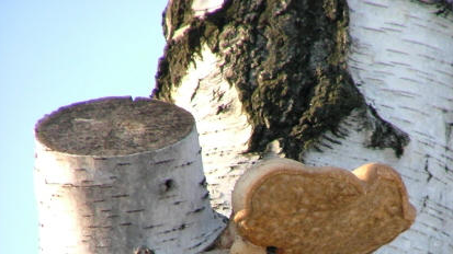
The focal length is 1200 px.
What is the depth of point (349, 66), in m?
1.183
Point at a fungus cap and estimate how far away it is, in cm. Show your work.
Location: (320, 211)
Endpoints: (233, 209), (415, 214)
Apparent span = sqrt((415 - 233)**2 + (214 - 209)**2) = 182 px
Actual span ~ 15.0 cm
Depth = focal length * actual span / apparent span = 1200 * 15.0 / 182 = 98.9 cm
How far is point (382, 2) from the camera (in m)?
1.214
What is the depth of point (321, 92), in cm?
115.1
